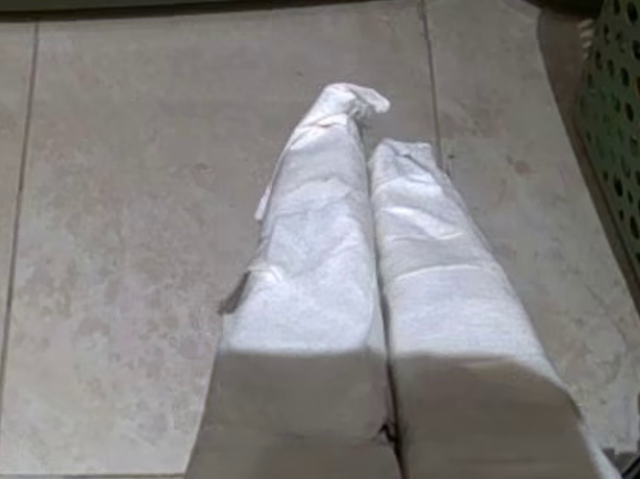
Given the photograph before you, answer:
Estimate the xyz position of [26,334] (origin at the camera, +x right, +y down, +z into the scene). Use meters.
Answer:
(-0.209, 0.066, 0.697)

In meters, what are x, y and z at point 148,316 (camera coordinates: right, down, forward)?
(-0.124, 0.054, 0.710)

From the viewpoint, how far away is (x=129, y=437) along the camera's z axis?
2.212 ft

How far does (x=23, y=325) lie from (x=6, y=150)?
0.476 feet

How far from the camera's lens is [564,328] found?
2.403 ft

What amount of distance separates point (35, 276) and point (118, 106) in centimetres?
15.5

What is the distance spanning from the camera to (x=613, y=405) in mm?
712

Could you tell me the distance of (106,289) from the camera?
71.6cm

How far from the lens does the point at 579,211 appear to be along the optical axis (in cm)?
77.4

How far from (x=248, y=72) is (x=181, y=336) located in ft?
0.751

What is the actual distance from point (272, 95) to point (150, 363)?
240 mm

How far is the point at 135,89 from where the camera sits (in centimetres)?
78.6

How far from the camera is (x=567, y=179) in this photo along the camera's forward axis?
78.4 centimetres

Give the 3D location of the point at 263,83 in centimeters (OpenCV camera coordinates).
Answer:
(-4.8, -12.8, 79.8)

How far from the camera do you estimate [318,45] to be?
81.7cm

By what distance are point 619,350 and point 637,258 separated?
2.68 inches

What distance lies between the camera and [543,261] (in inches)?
29.68

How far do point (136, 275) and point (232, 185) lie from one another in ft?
0.335
